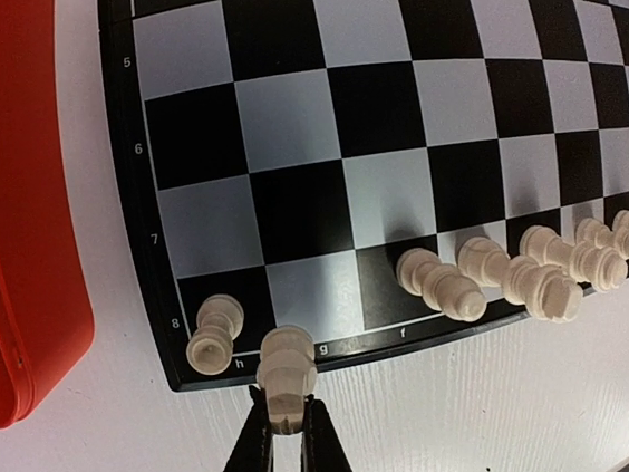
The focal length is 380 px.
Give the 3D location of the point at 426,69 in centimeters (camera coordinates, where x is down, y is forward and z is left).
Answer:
(-5.9, 12.4, -4.1)

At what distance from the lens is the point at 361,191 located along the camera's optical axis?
0.423ft

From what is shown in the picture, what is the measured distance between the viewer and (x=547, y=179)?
13.8 centimetres

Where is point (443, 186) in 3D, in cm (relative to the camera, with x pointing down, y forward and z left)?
(-1.8, 13.2, -4.7)

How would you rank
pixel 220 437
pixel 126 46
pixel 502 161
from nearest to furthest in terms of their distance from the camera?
pixel 126 46
pixel 502 161
pixel 220 437

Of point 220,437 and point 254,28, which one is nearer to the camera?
point 254,28

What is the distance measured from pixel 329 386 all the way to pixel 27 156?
0.496 feet

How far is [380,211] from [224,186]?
0.054 m

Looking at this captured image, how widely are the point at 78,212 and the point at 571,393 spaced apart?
0.279 meters

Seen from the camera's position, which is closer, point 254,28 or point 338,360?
point 254,28

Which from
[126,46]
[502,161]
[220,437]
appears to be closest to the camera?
[126,46]

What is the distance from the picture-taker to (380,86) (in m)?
0.123

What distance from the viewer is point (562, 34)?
128 millimetres

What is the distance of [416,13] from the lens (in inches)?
4.72

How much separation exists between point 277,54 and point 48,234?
0.104m

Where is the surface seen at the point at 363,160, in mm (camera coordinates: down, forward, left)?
(-26, 127, -17)

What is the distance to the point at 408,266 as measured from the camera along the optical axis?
0.128 meters

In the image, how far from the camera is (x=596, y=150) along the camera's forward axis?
5.50 inches

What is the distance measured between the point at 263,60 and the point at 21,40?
9.1cm

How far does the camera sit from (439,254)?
137 mm

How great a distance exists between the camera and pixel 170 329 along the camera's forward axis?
0.129 m

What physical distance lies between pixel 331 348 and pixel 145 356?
7.9 centimetres

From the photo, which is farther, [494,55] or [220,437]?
[220,437]
